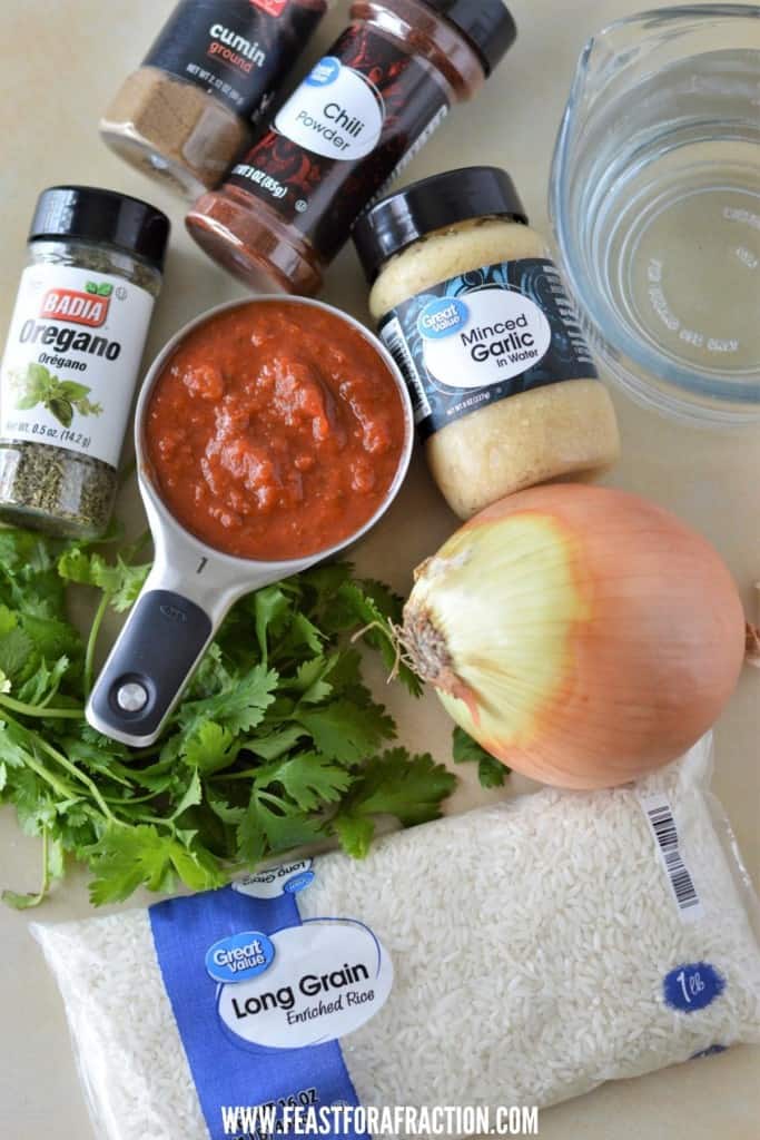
Jaw opening for the yellow onion at (576, 635)?
A. 14.3 centimetres
B. 9.2 centimetres
B
So how long's the black jar lid at (434, 212)?
A. 0.6 centimetres
B. 5.5 centimetres
C. 1.3 centimetres
D. 2.7 centimetres
B
Counting whichever dimension is longest, which is bigger, the minced garlic jar at (484, 337) or the measuring cup with tomato sauce at (247, 481)?
A. the minced garlic jar
B. the measuring cup with tomato sauce
B
how wide the brown ground spice in jar at (173, 129) is?
A. 2.4 centimetres
B. 4.5 centimetres
C. 1.3 centimetres
B
